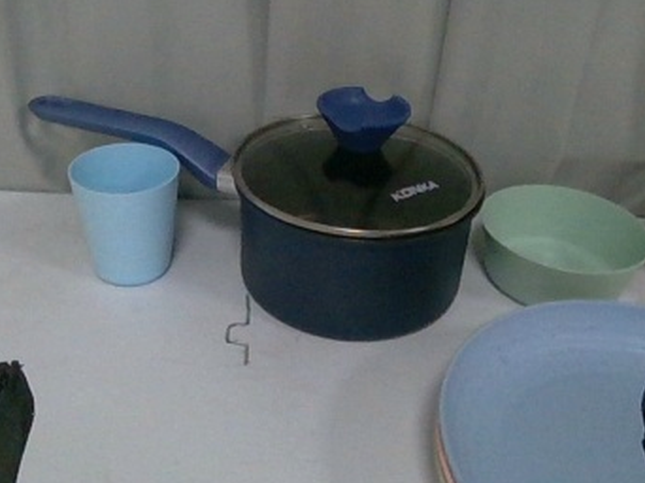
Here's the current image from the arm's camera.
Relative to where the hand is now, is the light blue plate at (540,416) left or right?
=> Right, I think.
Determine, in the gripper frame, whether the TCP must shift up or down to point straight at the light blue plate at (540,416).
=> It's down.
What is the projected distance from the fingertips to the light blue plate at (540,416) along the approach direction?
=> About 0.235 meters.
